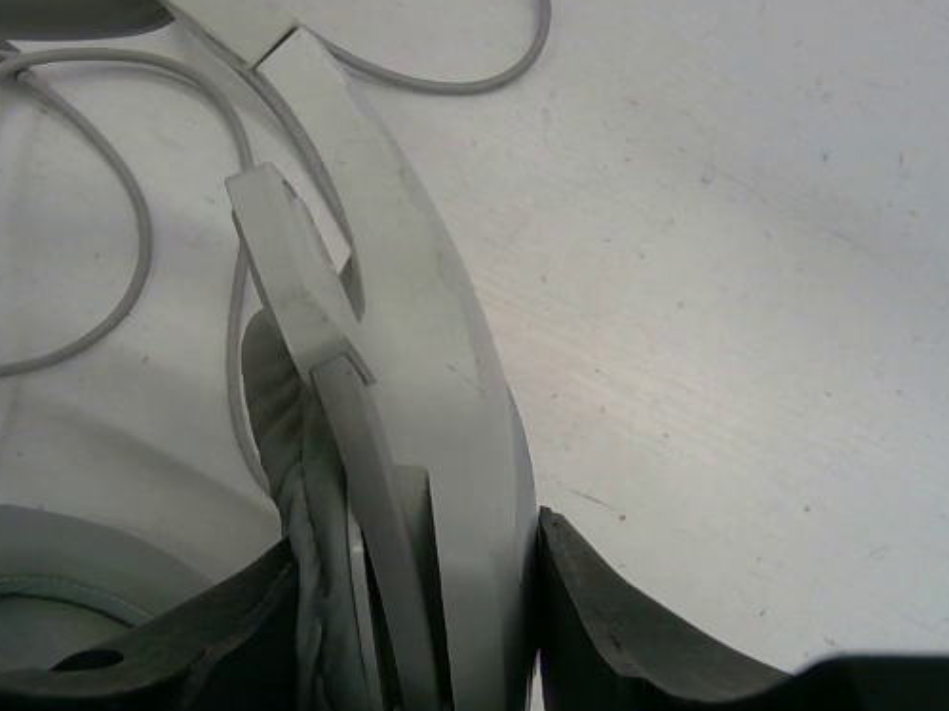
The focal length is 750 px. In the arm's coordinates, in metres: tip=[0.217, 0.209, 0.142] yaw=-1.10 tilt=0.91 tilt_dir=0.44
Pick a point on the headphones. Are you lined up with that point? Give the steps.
Headphones: pixel (379, 398)
Going straight down, the gripper lands at: (442, 529)
Gap right in the image ≈ -0.009 m
Gap up in the image ≈ 0.022 m
Image right, in the arm's axes = (cos(yaw), sin(yaw)) = (cos(-1.10), sin(-1.10)) = (0.454, -0.891)
Image up, in the arm's axes = (-sin(yaw), cos(yaw)) = (0.891, 0.454)
Move = gap right × image right + gap up × image up = -0.009 × (0.454, -0.891) + 0.022 × (0.891, 0.454) = (0.016, 0.018) m
New position = tip + move = (0.217, 0.209) + (0.016, 0.018) = (0.233, 0.227) m
Distance to move = √(0.016² + 0.018²) = 0.024 m
Lined up (within 0.02 m)? 0.024 ≥ 0.02, so no
